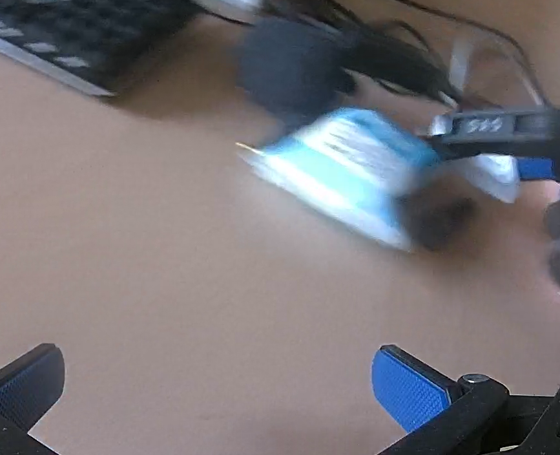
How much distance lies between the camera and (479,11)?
1.539 feet

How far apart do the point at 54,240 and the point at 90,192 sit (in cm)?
3.8

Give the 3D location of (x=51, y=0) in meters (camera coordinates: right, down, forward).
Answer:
(-0.161, -0.167, 0.297)

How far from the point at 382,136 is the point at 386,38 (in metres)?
0.232

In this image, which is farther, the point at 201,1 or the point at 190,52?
the point at 201,1

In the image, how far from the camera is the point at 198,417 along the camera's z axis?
0.189 meters

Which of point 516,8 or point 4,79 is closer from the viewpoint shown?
point 4,79

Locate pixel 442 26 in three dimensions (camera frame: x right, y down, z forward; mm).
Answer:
(188, -223, 494)

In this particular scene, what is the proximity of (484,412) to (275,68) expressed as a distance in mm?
276

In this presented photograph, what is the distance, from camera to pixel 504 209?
40.8 cm

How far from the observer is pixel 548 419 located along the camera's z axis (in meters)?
0.077

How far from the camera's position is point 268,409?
0.668ft

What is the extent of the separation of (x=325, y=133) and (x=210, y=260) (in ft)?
0.351

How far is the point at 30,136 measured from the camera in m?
0.252

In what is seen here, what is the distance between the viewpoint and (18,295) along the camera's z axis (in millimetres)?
190

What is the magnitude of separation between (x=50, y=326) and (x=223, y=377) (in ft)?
0.259

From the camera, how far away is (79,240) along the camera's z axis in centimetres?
22.2

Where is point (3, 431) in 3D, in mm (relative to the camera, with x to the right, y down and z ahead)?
(-46, 35, 68)

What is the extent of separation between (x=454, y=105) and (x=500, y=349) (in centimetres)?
29.7

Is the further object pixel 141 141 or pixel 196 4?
pixel 196 4

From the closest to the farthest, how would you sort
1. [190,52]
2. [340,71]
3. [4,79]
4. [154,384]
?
1. [154,384]
2. [4,79]
3. [340,71]
4. [190,52]

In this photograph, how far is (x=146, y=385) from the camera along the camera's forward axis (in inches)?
7.44

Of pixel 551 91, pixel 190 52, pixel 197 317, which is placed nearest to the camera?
pixel 197 317
